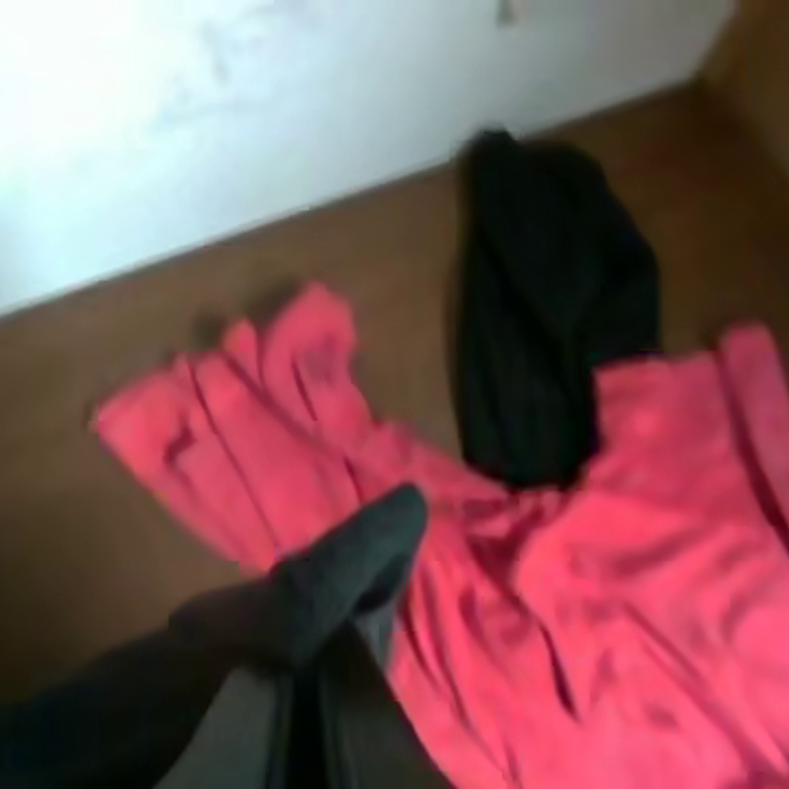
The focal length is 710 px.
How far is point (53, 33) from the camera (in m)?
0.36
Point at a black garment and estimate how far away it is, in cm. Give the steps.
Position in the image: (551, 307)
Endpoints: (458, 304), (657, 314)
Size in the image = √((657 − 458)² + (314 − 304)²) = 199 px
True size ≈ 14.0 cm
Depth = focal length × true size / size in the image = 710 × 14.0 / 199 = 49.9 cm
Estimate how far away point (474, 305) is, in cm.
52.5
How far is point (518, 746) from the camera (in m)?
0.40
